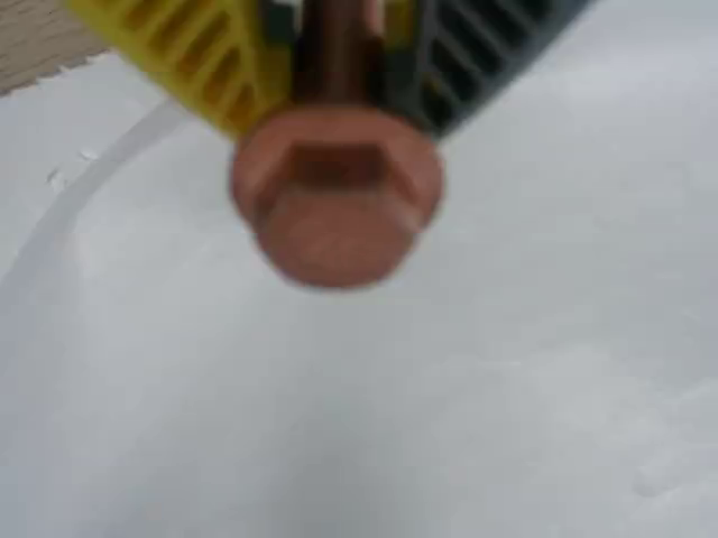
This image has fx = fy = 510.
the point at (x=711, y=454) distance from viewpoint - 23.5cm
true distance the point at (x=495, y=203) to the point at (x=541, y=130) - 5.1cm
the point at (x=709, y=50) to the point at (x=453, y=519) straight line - 29.2cm
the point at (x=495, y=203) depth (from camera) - 28.9cm
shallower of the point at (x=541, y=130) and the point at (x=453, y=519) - the point at (x=453, y=519)
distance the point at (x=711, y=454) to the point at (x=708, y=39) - 22.6cm
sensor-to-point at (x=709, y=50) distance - 28.5cm
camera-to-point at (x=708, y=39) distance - 28.6cm
